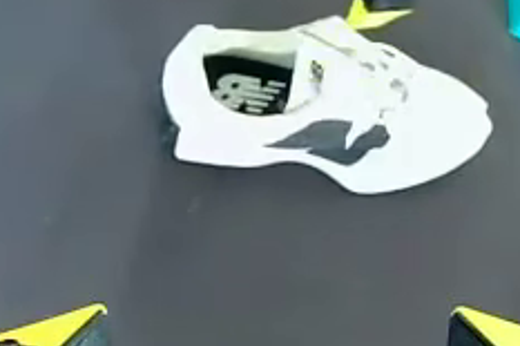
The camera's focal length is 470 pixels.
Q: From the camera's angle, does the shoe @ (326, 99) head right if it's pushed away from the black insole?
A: yes
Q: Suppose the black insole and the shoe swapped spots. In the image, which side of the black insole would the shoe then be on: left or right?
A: left
